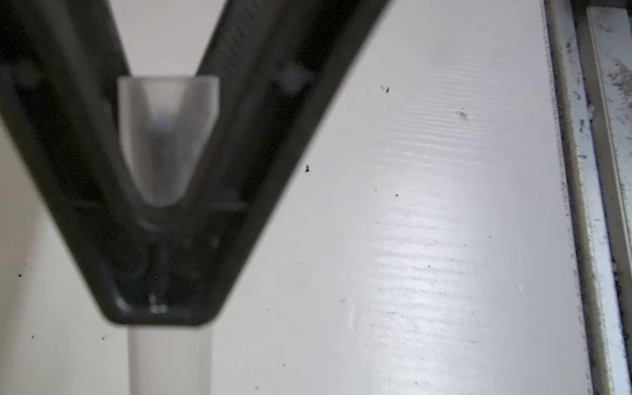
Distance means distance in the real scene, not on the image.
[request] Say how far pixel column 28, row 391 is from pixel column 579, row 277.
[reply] Around 0.270 m
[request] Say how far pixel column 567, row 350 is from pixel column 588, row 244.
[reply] Around 0.052 m
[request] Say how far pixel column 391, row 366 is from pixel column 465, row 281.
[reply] Around 0.055 m
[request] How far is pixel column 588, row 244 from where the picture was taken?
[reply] Around 0.285 m
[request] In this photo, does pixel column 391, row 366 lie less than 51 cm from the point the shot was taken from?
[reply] Yes
